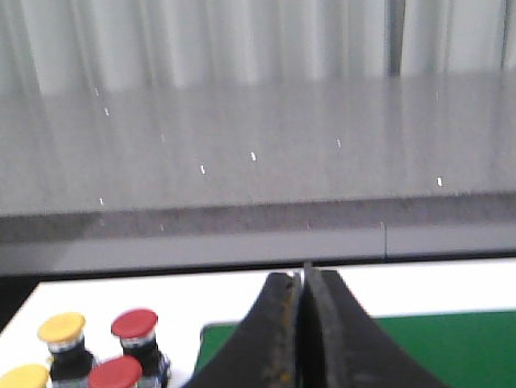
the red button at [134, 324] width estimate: 36 millimetres
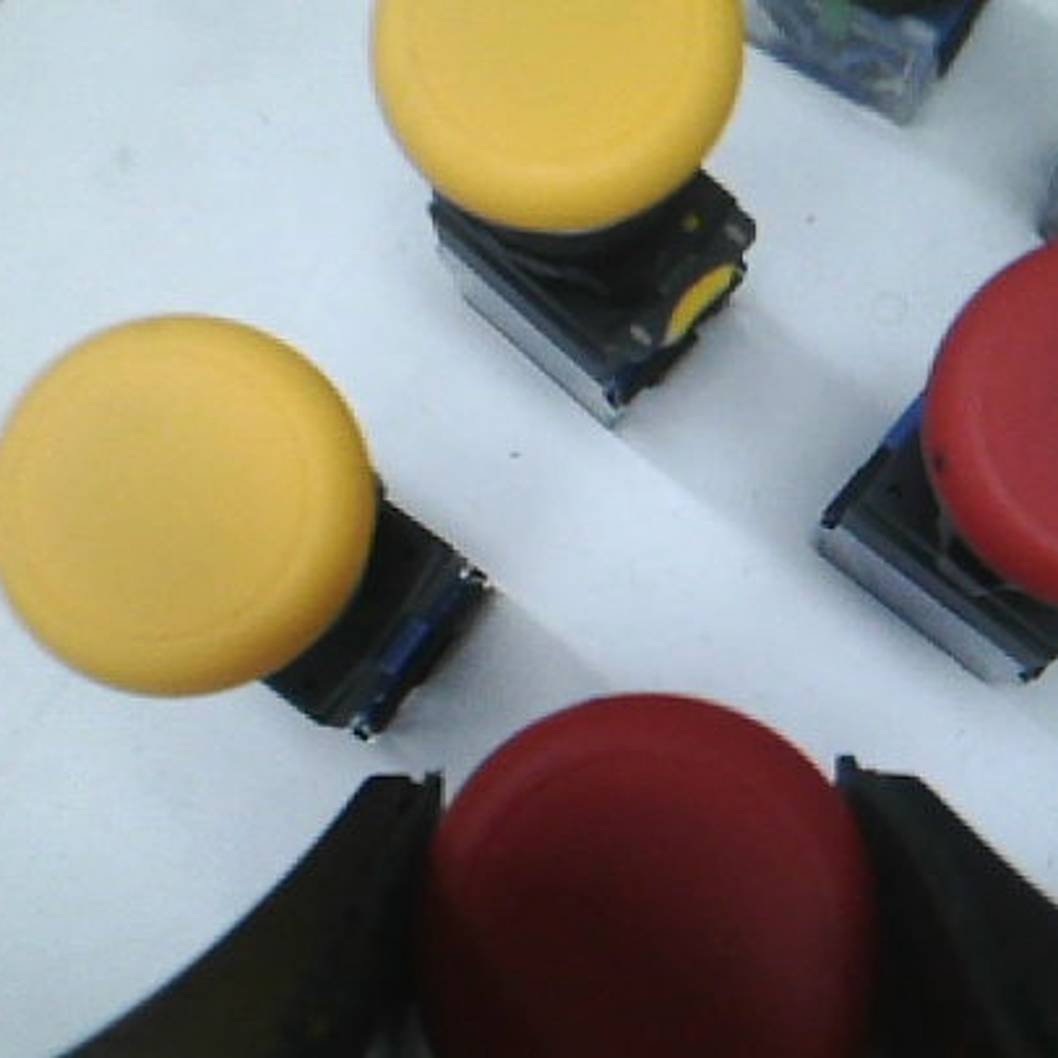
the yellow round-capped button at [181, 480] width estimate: 36 millimetres
